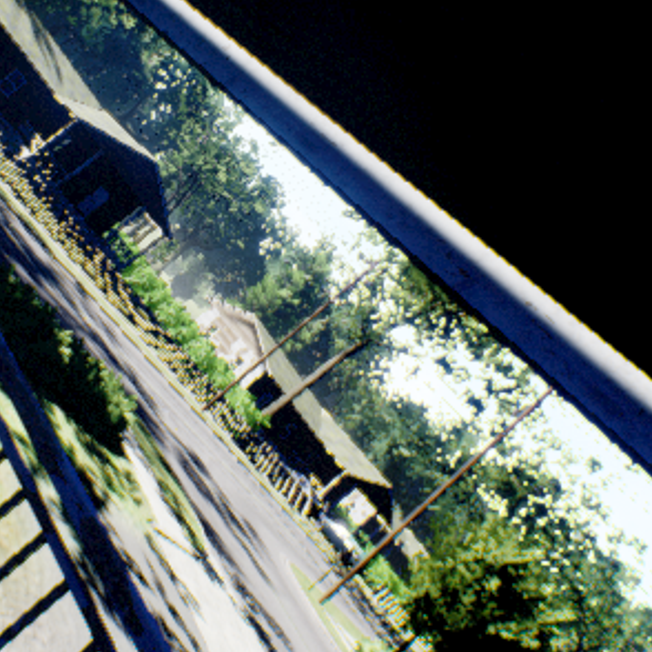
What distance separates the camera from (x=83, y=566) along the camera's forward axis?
9.25 m

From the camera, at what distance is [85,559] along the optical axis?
9.46 metres

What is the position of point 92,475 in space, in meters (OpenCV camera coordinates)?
(-3.97, 2.38, 12.11)

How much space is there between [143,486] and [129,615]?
11464mm

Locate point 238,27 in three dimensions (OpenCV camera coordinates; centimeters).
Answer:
(-59, -201, 444)

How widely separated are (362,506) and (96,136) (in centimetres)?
5943

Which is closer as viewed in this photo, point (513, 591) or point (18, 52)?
point (513, 591)

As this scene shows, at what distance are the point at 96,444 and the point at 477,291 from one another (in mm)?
11379

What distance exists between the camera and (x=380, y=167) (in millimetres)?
4181

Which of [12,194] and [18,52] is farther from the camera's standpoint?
[18,52]

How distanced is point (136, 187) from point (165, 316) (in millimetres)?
11198

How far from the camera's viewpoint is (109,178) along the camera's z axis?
151 feet

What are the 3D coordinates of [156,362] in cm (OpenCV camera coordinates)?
(-797, 146, 3284)

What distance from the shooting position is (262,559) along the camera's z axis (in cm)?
2294

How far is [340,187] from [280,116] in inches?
27.4

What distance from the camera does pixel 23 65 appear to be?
127ft

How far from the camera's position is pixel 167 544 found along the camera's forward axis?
539 inches

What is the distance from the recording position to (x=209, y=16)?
475cm

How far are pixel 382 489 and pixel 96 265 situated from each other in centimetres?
4288

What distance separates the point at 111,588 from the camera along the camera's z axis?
11.6 feet

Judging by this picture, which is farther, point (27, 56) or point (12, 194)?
point (27, 56)
